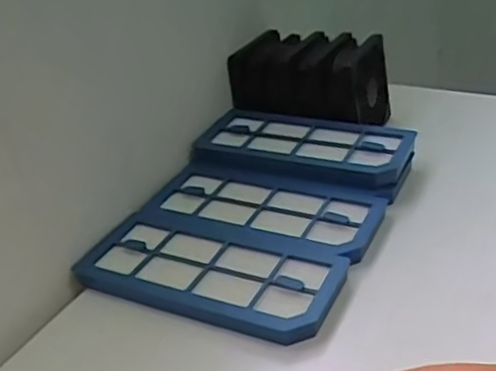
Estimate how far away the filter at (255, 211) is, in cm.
53.8
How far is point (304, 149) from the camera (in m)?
0.584
